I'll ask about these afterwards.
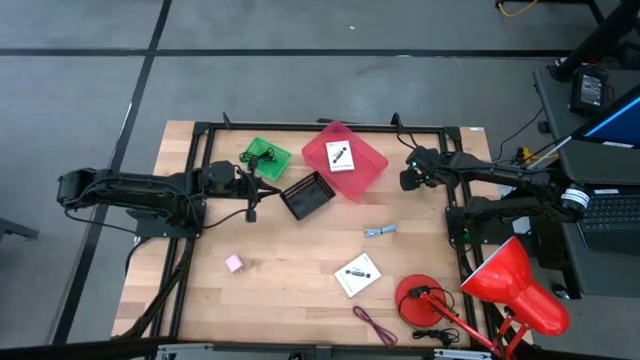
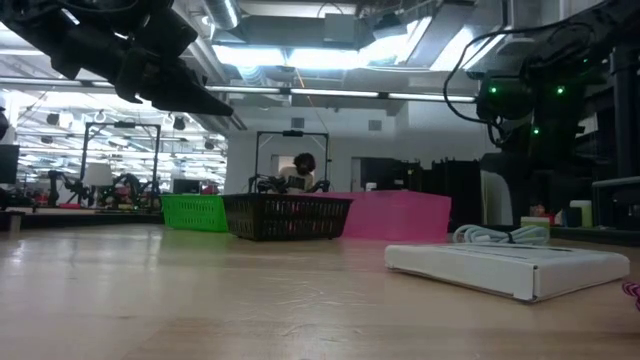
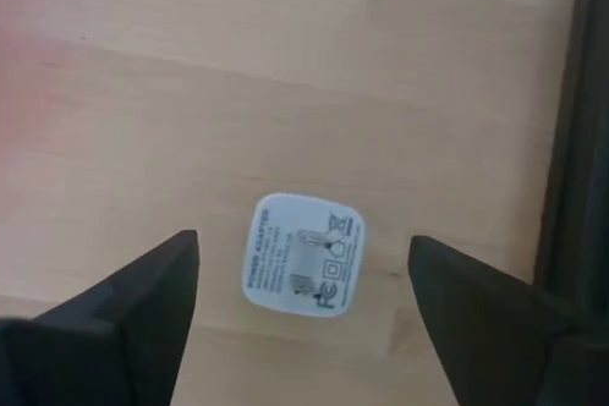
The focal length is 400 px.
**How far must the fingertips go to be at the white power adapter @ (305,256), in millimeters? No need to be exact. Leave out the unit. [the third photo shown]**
25

